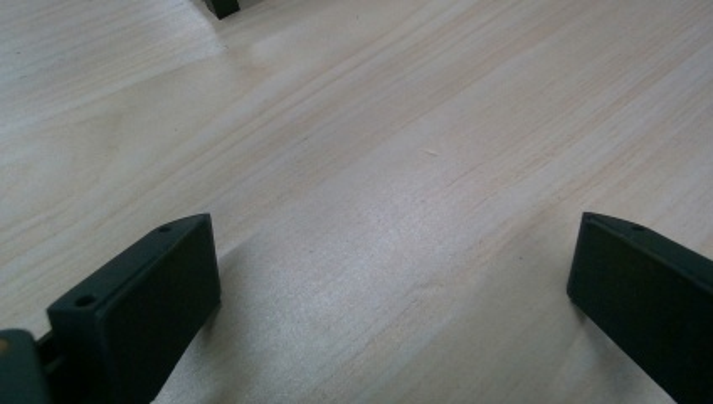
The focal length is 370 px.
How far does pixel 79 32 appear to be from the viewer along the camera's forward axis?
0.147 metres

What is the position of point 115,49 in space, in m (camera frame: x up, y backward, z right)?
(0.060, -0.143, -0.095)

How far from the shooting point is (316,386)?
3.71 inches

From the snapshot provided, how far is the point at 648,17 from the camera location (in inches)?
6.16

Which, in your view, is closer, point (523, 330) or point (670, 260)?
point (670, 260)

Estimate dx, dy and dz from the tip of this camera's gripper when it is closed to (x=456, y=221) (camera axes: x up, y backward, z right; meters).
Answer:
(0.000, -0.003, 0.022)

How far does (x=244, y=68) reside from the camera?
139 millimetres

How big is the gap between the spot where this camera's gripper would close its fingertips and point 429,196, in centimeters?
1.7

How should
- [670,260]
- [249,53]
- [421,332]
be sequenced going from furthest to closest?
1. [249,53]
2. [421,332]
3. [670,260]

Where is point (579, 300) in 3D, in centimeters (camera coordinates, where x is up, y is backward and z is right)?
(-2.4, -8.8, 5.5)

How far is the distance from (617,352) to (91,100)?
18.0cm

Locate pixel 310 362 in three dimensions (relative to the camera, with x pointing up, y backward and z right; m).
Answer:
(-0.043, -0.097, -0.012)

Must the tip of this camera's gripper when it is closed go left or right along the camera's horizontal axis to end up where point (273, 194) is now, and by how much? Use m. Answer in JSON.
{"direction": "left", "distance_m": 0.037}

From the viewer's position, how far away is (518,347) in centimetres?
10.0

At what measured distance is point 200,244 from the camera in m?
0.077

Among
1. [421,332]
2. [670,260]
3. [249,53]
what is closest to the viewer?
[670,260]

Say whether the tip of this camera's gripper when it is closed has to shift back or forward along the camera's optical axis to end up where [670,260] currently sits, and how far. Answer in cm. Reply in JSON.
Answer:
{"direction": "back", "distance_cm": 4.8}

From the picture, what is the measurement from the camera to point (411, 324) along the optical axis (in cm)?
10.3

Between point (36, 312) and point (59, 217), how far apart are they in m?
0.029

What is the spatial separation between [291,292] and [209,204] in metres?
0.039

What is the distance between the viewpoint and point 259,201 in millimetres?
115

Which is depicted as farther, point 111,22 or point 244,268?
point 111,22

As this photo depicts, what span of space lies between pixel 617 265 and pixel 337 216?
0.235 ft

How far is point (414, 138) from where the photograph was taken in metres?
0.125

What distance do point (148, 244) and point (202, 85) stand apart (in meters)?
0.085

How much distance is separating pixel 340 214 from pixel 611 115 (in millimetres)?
108

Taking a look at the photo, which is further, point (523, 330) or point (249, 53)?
point (249, 53)
